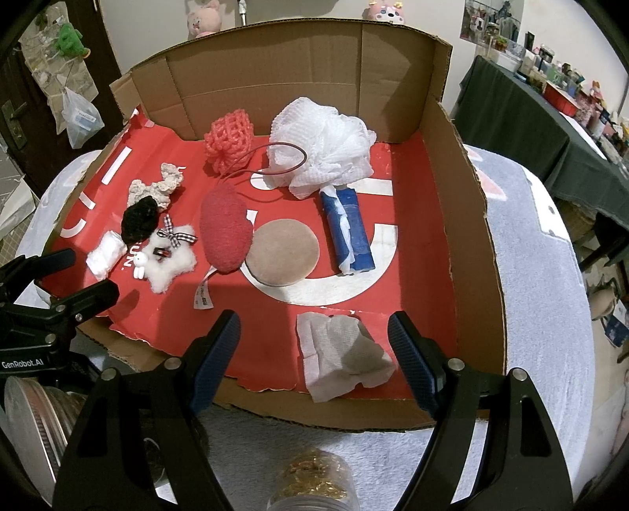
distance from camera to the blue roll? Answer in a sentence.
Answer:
The depth of the blue roll is 6.8 inches.
